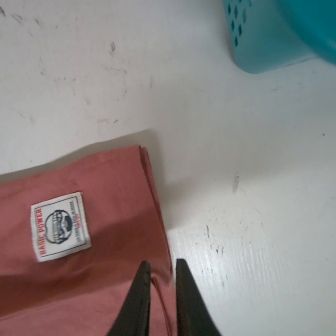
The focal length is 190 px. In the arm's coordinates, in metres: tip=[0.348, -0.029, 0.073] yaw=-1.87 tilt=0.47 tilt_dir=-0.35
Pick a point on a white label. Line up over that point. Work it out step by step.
White label: pixel (60, 227)
Where the gripper would land: (157, 233)
Offset right in the picture ≈ -0.074 m
Offset up in the picture ≈ 0.006 m
Picture right, in the arm's axes = (cos(yaw), sin(yaw)) = (cos(-1.87), sin(-1.87)) = (-0.295, -0.956)
Picture up, in the arm's axes = (-sin(yaw), cos(yaw)) = (0.956, -0.295)
Move = offset right × picture right + offset up × picture up = -0.074 × (-0.295, -0.956) + 0.006 × (0.956, -0.295) = (0.028, 0.069) m
Goal = tip + move = (0.348, -0.029) + (0.028, 0.069) = (0.376, 0.040) m
Length of the move = √(0.028² + 0.069²) = 0.074 m
Lined up before the move (within 0.02 m)? 0.074 ≥ 0.02, so no
